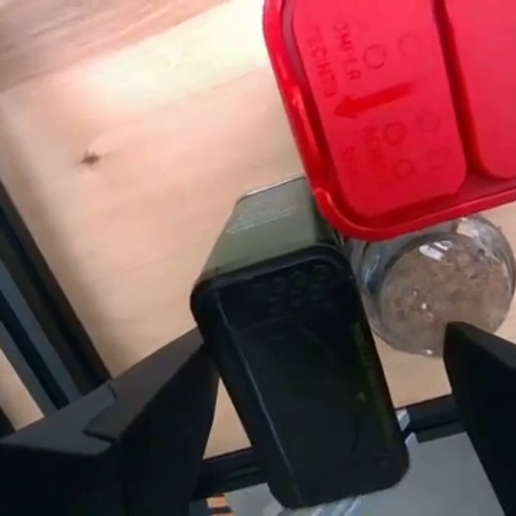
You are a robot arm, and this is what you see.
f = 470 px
The black boxy tin at x=275, y=298, as compared with the red-lidded container at x=467, y=102, is found further to the left in the image.
Vertical direction of the black boxy tin at x=275, y=298 from the red-lidded container at x=467, y=102 in the frame: down
